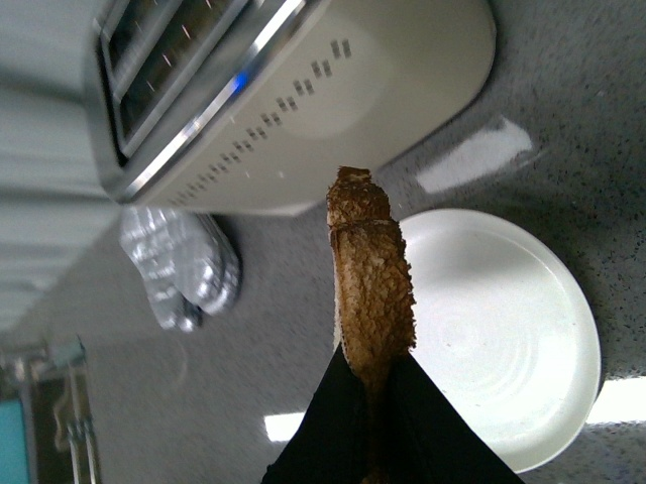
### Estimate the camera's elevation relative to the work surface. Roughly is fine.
Around 29 centimeters.

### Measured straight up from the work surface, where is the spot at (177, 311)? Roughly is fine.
Around 4 centimeters.

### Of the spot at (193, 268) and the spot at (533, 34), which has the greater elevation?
The spot at (193, 268).

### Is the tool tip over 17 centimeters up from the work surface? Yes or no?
Yes.

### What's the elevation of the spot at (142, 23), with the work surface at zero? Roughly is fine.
Around 18 centimeters.

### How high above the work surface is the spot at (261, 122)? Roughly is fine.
Around 15 centimeters.

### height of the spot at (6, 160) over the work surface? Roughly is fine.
Around 19 centimeters.

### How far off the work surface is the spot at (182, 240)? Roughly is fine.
Around 4 centimeters.

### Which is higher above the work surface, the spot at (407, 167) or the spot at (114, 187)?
The spot at (114, 187).

